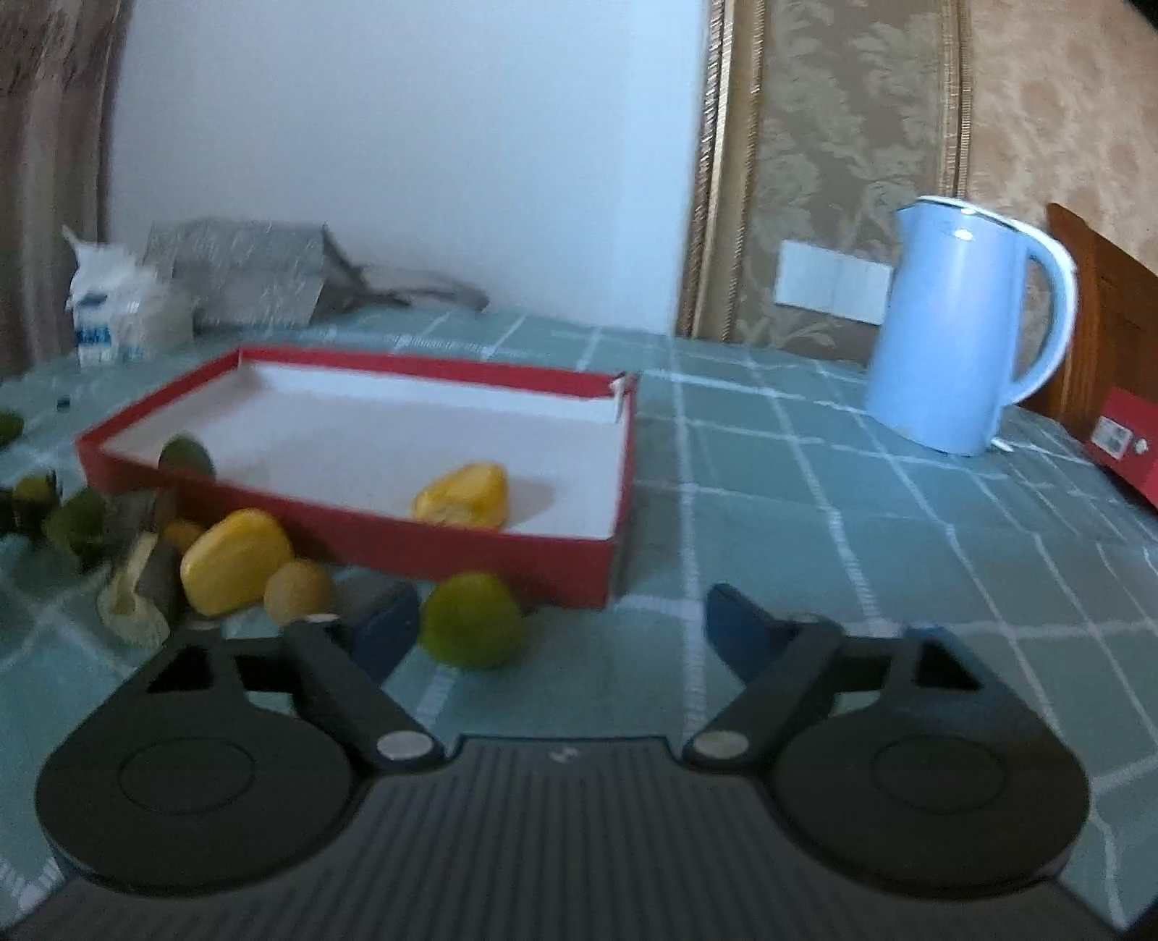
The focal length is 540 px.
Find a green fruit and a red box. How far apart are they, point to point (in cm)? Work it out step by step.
Green fruit: pixel (472, 619), depth ≈ 17.0 cm
Red box: pixel (556, 570), depth ≈ 20.8 cm
Gap across the image ≈ 2.9 cm
Depth gap = 20.8 − 17.0 = 3.8 cm
Distance = √(gap across the image² + depth gap²) = √(2.9² + 3.8²) = 4.8 cm
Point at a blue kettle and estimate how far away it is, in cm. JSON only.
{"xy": [942, 384], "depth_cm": 40.6}
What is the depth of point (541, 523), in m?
0.27
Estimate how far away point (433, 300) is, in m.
0.67
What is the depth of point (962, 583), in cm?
24.1
